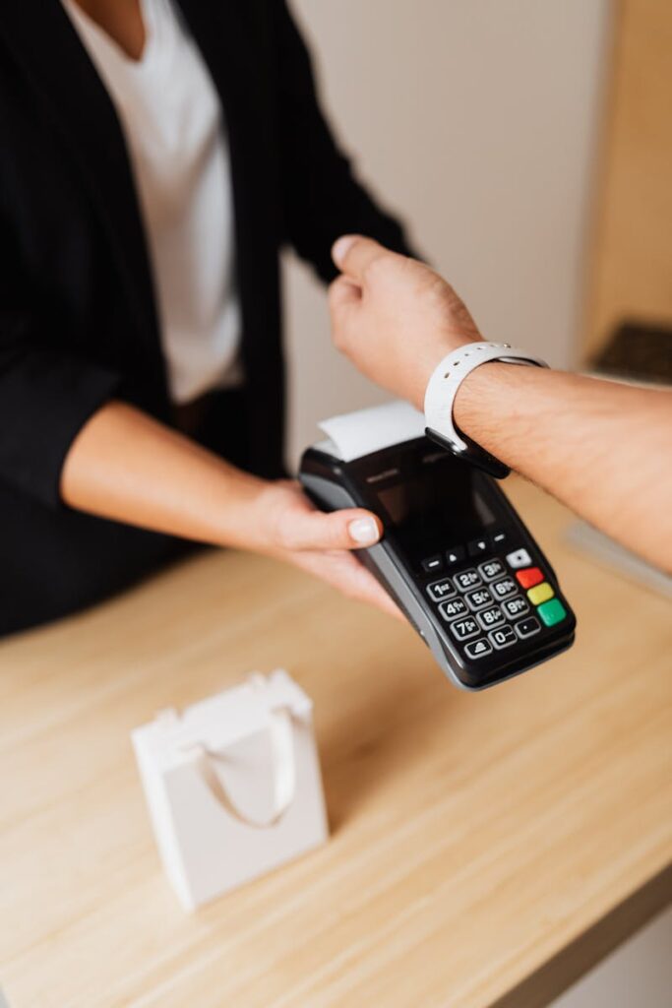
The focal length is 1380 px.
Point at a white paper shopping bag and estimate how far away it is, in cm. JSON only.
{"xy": [233, 785], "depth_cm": 80.6}
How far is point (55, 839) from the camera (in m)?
0.850
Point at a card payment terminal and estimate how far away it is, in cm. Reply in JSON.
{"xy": [445, 546], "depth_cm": 82.3}
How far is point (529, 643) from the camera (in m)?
0.798
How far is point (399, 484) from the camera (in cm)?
83.3
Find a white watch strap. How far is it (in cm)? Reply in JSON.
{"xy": [456, 378], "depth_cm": 77.5}
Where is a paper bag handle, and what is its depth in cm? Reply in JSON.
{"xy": [279, 771], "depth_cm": 81.8}
